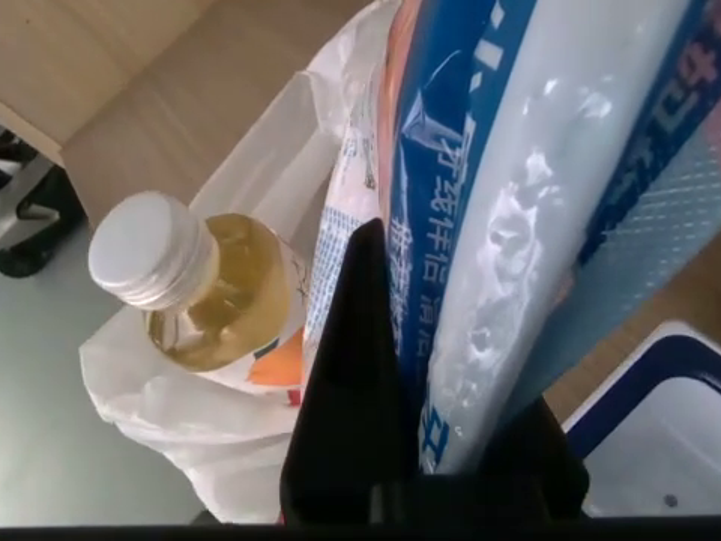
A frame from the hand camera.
The surface at (598, 417) is at a depth of 19.7 centimeters.
The surface at (110, 21) is at a depth of 51.6 centimeters.
The surface at (226, 280) is at a depth of 18.4 centimeters.
The surface at (8, 224) is at a depth of 147.0 centimeters.
The surface at (407, 268) is at a depth of 7.3 centimeters.
The surface at (442, 166) is at a depth of 6.5 centimeters.
The range from the camera to the surface at (77, 301) is 154.2 centimeters.
Between the surface at (8, 224) and the surface at (407, 268), the distance is 177.1 centimeters.
